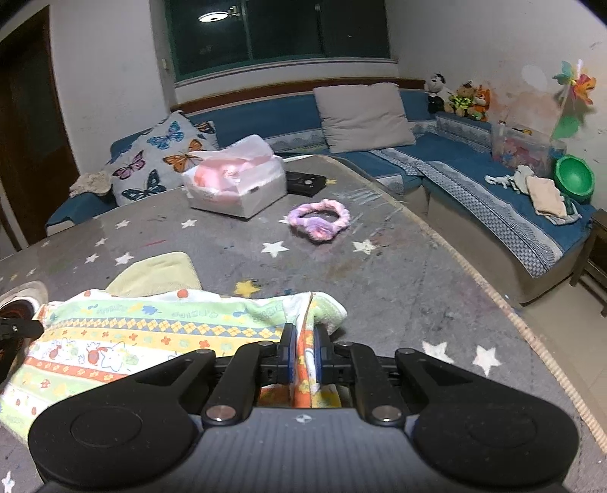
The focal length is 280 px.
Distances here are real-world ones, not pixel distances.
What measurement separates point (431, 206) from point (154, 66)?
6.187ft

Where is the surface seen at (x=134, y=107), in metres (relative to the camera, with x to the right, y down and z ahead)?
(-1.120, -1.020, 1.410)

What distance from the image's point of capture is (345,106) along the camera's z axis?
5.060ft

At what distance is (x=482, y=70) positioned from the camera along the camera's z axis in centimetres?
127.0

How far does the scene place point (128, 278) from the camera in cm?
24.2

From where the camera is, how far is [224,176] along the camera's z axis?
322 mm

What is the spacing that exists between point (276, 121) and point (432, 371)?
179.4 cm

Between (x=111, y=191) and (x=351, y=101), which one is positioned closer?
(x=111, y=191)

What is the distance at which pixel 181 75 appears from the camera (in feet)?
6.116

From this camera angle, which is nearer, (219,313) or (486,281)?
(219,313)

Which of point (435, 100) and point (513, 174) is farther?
point (435, 100)

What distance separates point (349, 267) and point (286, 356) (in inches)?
5.96

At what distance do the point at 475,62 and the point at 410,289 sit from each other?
207.1 cm

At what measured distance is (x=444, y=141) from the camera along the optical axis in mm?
1611

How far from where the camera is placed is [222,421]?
50mm

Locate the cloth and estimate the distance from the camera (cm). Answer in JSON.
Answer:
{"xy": [133, 334], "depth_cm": 16.2}

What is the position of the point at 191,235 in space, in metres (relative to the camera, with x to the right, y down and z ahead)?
(-0.134, -0.032, 0.319)

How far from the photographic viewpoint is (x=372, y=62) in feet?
6.853

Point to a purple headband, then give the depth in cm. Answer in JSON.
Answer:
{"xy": [319, 220], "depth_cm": 26.7}
